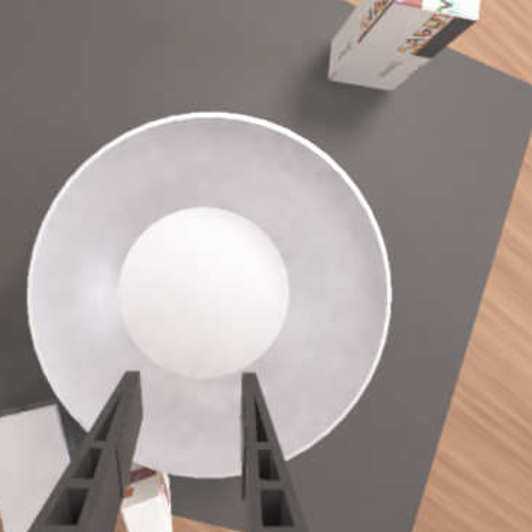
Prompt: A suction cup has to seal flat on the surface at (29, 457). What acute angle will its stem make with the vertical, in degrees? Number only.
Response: 0

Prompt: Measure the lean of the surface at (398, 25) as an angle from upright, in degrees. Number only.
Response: 0

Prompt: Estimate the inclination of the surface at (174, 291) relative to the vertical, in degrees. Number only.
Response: 90

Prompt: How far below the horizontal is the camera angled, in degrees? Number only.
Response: 77

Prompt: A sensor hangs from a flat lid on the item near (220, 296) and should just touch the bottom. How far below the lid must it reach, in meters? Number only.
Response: 0.05

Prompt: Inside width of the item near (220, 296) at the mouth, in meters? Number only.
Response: 0.13

